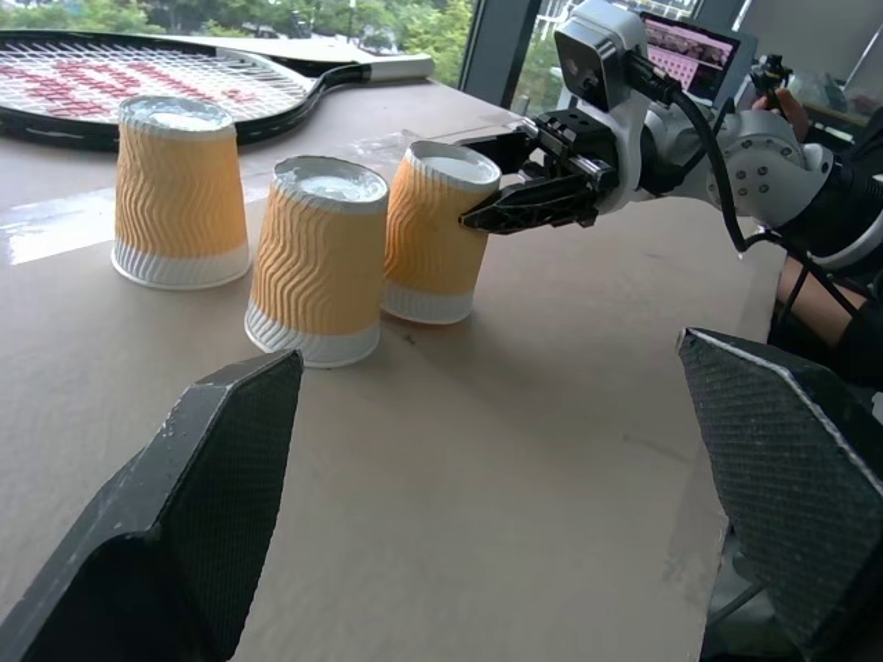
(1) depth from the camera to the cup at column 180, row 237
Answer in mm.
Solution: 283 millimetres
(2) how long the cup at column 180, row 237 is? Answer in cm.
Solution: 10.0 centimetres
